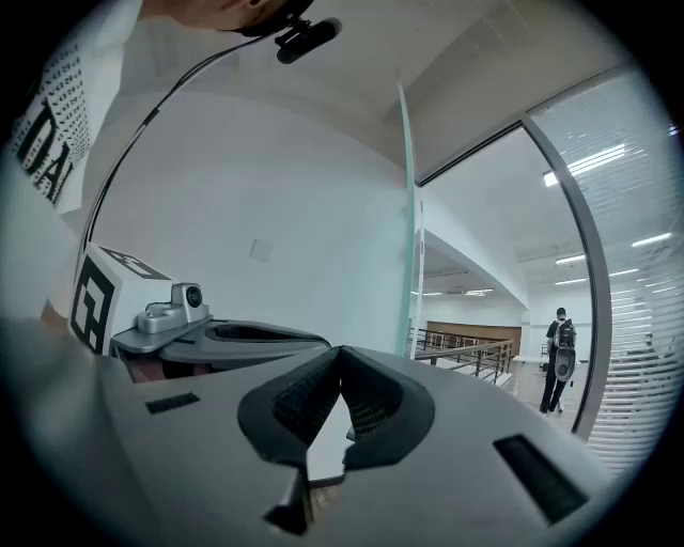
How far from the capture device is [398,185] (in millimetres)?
1000

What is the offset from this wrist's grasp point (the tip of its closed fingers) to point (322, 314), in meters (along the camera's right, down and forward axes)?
(-0.089, 0.148, 0.625)

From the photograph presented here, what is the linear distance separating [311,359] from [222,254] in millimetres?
684

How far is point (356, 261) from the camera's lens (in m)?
0.823

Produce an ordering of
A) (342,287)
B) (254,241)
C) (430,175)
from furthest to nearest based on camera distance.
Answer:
1. (430,175)
2. (342,287)
3. (254,241)

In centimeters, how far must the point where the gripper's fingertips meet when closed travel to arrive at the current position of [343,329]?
70.6

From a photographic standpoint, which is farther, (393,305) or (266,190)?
(393,305)

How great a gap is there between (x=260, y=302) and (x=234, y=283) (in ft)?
0.433

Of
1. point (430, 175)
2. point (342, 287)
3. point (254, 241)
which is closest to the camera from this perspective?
point (254, 241)

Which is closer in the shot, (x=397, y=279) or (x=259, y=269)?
(x=259, y=269)

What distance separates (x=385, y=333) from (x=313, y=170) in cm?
97.9

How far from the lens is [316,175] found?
762 mm

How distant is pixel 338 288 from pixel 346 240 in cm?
24.6

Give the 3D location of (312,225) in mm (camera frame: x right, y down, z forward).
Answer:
(-143, -214, 738)

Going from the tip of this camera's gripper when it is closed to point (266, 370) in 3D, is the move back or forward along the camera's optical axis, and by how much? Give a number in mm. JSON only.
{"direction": "back", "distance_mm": 40}

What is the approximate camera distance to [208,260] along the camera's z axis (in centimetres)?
54.3

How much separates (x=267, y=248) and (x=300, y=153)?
543 millimetres

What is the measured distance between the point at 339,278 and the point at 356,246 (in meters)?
0.193

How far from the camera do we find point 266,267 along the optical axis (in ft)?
2.107

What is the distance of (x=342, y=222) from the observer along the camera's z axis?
2.640ft

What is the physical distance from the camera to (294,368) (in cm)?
7.3

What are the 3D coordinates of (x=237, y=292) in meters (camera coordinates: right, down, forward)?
(-0.428, 0.085, 0.588)

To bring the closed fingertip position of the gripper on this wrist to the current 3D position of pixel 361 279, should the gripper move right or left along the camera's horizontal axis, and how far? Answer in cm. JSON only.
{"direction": "right", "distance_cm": 10.5}

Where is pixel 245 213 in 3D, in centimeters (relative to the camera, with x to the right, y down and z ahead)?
(-42.0, -25.1, 61.2)

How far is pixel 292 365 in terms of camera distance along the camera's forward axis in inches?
2.94

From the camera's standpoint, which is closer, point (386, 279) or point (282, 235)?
point (282, 235)

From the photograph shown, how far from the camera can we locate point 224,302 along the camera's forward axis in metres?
0.563
